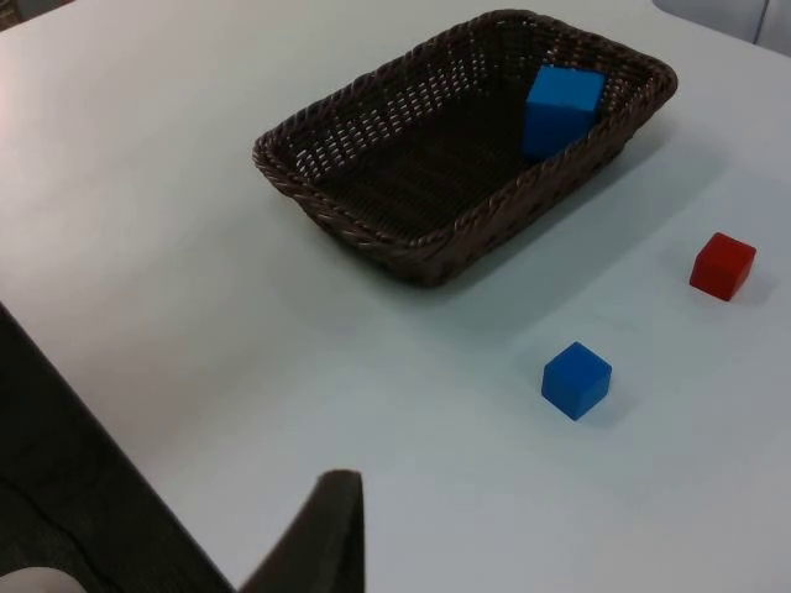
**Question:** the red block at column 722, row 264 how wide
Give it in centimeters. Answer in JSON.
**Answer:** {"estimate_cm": 3.7}

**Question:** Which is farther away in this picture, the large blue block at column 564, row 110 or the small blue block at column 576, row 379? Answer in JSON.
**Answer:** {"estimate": "large blue block"}

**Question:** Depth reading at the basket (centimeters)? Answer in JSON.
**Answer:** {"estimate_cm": 49.0}

